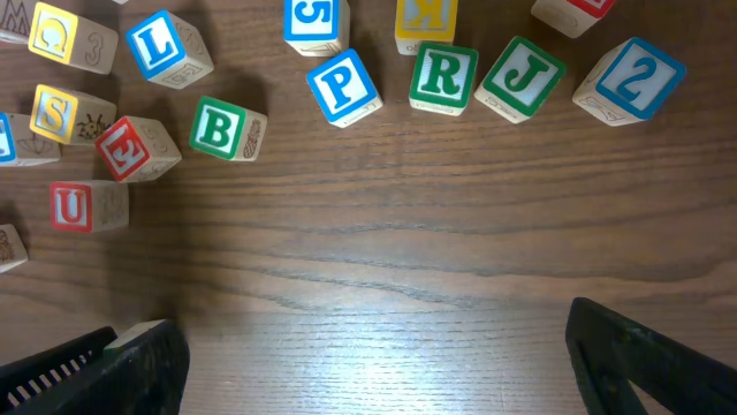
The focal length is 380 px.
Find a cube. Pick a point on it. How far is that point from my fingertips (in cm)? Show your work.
Where the fingertips would meet: at (364, 343), depth ≈ 9.5 cm
Cube: at (630, 82), depth ≈ 17.5 cm
Forward = object depth − fingertip depth = 17.5 − 9.5 = 8.0 cm
Right of the fingertips ≈ 12.6 cm
Down from the fingertips ≈ -9.3 cm
Distance = √(forward² + right² + down²) = √(8.0² + 12.6² + (-9.3)²) = 17.6 cm
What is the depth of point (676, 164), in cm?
20.3
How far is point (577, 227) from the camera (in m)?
0.215
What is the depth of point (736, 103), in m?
0.196
